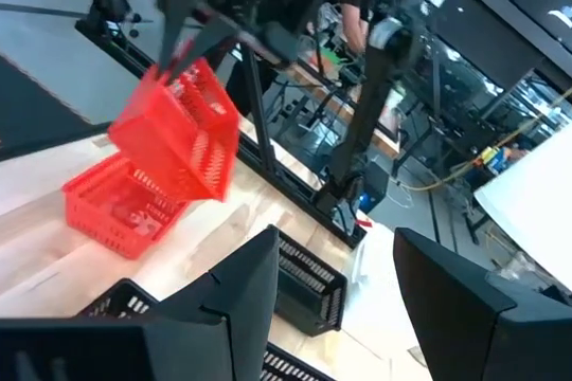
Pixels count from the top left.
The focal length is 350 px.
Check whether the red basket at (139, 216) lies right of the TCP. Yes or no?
no

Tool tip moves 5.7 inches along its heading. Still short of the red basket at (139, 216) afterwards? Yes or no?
yes

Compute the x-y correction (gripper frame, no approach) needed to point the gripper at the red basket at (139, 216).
left: 9.2 inches; down: 5.2 inches

